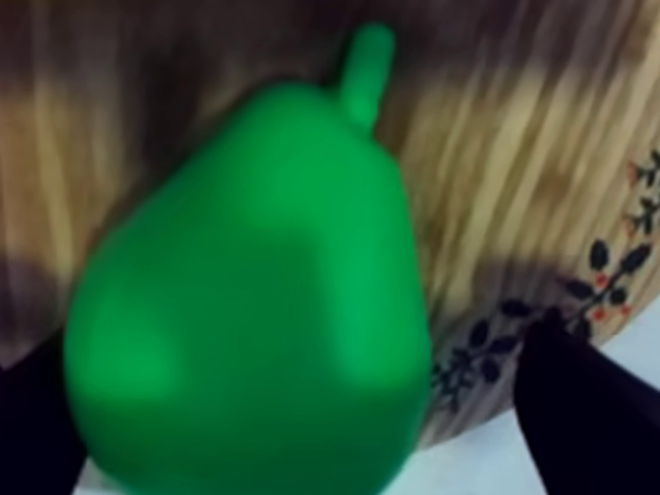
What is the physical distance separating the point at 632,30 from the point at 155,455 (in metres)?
0.132

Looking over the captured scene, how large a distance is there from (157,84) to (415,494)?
158 millimetres

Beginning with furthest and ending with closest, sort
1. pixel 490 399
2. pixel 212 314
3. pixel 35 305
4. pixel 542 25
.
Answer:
pixel 490 399 > pixel 35 305 > pixel 542 25 > pixel 212 314

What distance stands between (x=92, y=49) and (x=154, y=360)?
0.221ft

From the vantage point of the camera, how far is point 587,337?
163mm

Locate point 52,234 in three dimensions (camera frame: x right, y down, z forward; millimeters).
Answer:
(-66, -3, 144)

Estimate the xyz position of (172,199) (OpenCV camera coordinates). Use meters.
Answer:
(-0.028, -0.008, 0.111)

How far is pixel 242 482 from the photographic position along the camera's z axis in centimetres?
11.1

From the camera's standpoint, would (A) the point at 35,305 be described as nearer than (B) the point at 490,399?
Yes

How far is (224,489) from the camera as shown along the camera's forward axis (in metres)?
0.111

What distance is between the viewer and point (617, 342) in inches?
7.26

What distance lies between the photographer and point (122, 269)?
108 millimetres

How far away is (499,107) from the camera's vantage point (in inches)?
5.40

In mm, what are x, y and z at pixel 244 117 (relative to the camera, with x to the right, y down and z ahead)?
(-16, -24, 116)

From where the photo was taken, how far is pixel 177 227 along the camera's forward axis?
0.107m

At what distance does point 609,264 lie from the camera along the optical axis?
15.3 centimetres

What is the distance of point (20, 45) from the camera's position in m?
0.122

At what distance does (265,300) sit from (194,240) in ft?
0.051

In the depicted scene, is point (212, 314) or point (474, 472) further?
point (474, 472)

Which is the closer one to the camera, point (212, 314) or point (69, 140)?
point (212, 314)

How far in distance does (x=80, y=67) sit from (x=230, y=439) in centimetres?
8.2

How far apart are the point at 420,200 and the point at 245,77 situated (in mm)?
49

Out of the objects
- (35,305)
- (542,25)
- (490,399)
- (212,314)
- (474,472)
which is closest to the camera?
(212,314)
